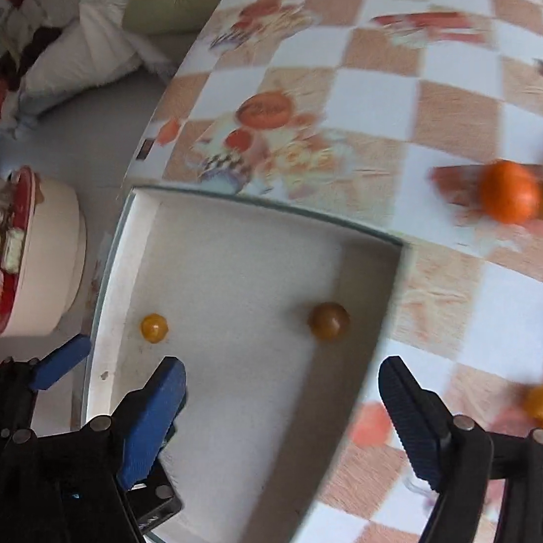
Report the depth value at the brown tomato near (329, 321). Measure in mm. 171 millimetres
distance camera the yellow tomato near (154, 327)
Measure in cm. 20.6 centimetres
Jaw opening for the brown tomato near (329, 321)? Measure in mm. 24 millimetres
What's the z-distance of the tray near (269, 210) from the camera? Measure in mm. 180 millimetres
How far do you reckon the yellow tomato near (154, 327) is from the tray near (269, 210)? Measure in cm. 11.7 centimetres
